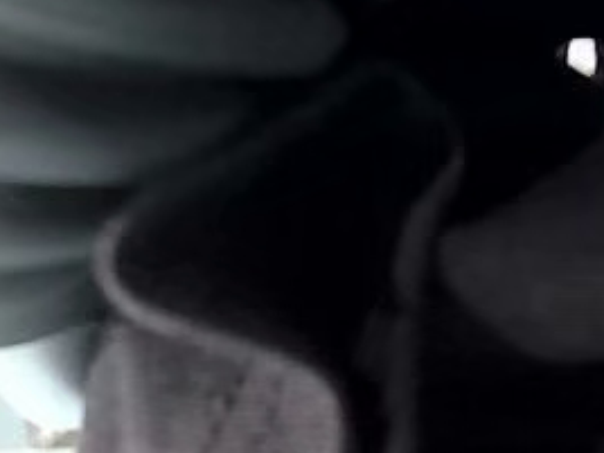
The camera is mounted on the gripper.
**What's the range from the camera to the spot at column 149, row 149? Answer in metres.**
about 0.069 metres

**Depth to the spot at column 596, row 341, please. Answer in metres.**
about 0.057 metres

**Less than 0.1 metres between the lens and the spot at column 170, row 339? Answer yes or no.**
yes

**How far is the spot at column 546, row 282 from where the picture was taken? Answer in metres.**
about 0.059 metres

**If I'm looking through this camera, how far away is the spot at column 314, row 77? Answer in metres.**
about 0.077 metres

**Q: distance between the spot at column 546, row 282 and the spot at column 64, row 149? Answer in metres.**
about 0.044 metres

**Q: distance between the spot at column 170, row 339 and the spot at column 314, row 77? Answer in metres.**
about 0.030 metres

